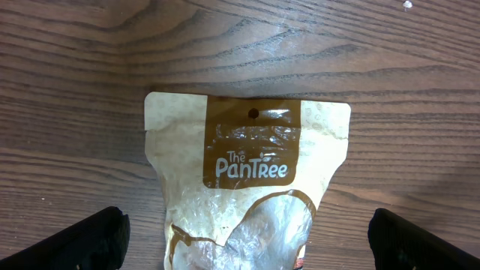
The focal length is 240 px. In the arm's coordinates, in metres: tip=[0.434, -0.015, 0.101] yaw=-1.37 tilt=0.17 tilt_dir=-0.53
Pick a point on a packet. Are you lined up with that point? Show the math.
Packet: pixel (245, 154)
Spot straight below the gripper: (226, 146)
Offset right in the picture ≈ 0.013 m
Offset up in the picture ≈ -0.006 m
Picture right, in the arm's axes = (cos(yaw), sin(yaw)) = (cos(-1.37), sin(-1.37)) = (0.199, -0.980)
Picture up, in the arm's axes = (-sin(yaw), cos(yaw)) = (0.980, 0.199)
Move = offset right × picture right + offset up × picture up = 0.013 × (0.199, -0.980) + (-0.006) × (0.980, 0.199) = (-0.003, -0.014) m
Target = tip + move = (0.434, -0.015) + (-0.003, -0.014) = (0.431, -0.029) m
Length of the move = √((-0.003)² + (-0.014)²) = 0.014 m
Lined up (within 0.02 m)? 0.014 < 0.02, so yes
